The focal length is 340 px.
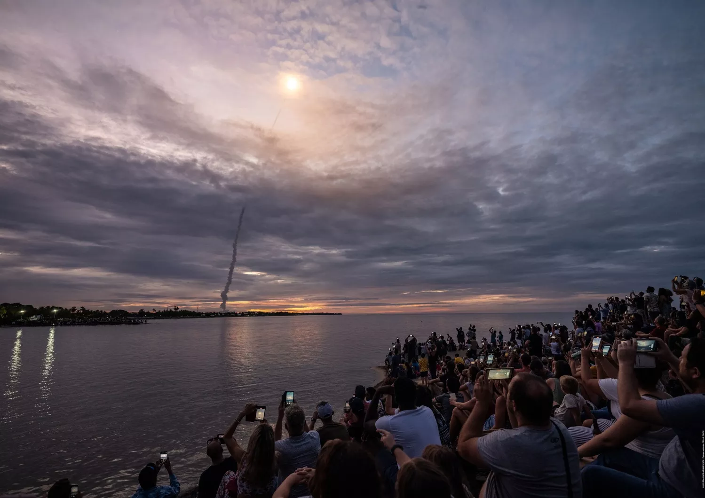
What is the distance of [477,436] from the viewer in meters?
2.81

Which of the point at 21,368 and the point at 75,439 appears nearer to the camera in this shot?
the point at 75,439

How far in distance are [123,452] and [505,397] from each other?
20.2m

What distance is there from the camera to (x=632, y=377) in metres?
2.75

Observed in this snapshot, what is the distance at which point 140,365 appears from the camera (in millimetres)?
46844

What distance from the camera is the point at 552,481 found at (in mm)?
2443

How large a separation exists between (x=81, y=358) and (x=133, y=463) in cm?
5403

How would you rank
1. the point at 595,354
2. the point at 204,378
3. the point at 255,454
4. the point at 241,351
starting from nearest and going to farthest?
the point at 255,454 → the point at 595,354 → the point at 204,378 → the point at 241,351

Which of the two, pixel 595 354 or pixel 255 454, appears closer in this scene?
pixel 255 454

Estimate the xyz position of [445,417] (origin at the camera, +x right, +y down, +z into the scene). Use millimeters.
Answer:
(2067, 3771, 7594)

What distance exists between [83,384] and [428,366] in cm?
3451

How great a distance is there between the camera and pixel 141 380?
35.7 metres

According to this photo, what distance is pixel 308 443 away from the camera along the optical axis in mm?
4625

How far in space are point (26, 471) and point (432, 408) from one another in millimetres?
19204

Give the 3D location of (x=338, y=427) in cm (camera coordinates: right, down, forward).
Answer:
(-20, 269, 511)

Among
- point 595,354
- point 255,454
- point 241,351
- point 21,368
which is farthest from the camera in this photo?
point 241,351

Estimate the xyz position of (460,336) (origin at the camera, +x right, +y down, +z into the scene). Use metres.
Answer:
(12.21, 9.89, 38.59)

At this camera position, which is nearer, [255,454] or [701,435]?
[701,435]

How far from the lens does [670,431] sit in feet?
9.70

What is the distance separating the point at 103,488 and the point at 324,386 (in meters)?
19.2

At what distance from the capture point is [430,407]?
573 centimetres

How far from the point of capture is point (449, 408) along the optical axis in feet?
25.1

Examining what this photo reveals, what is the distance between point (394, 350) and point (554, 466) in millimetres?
31252
